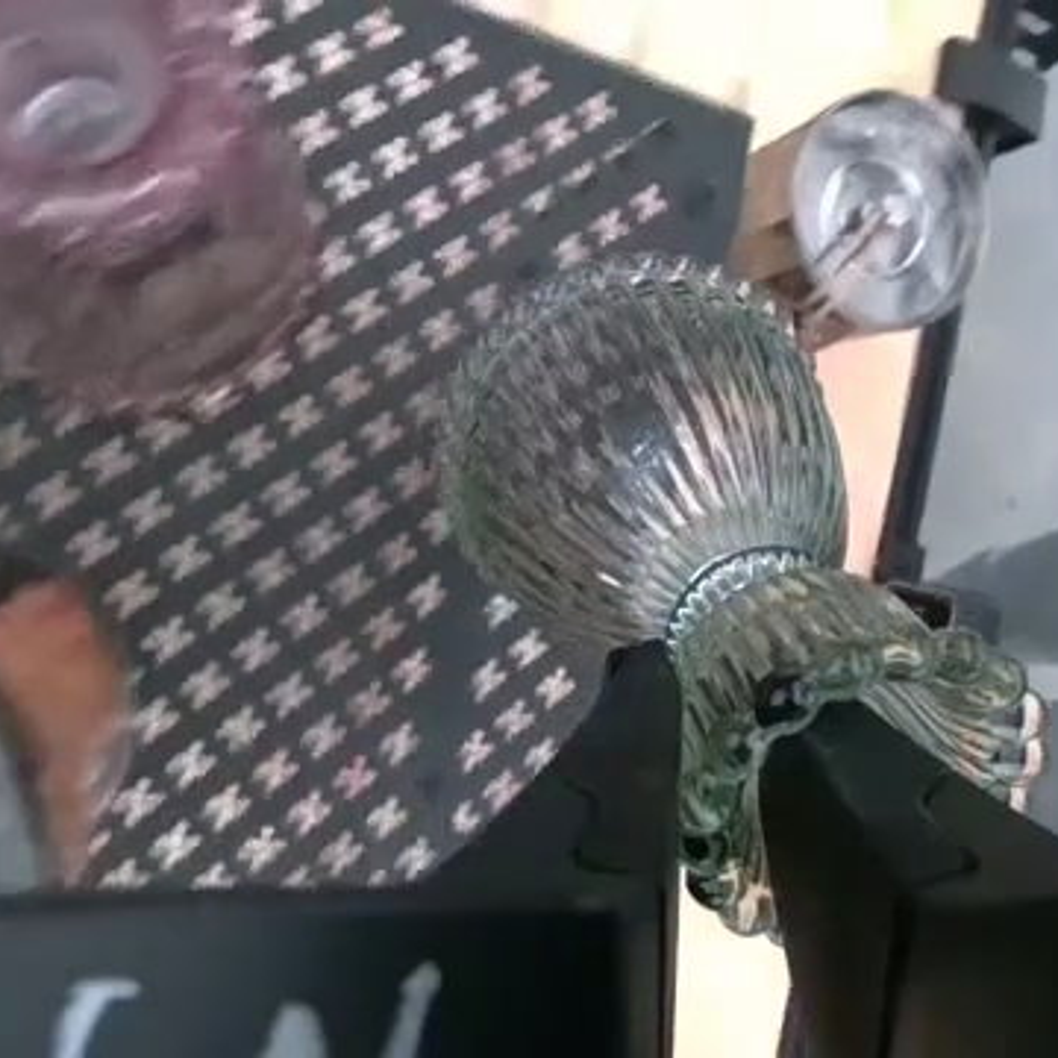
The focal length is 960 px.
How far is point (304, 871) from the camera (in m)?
0.198
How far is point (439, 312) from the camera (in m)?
0.201
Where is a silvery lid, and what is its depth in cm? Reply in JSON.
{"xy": [886, 171], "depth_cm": 30.0}
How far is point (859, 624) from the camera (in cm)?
9.3
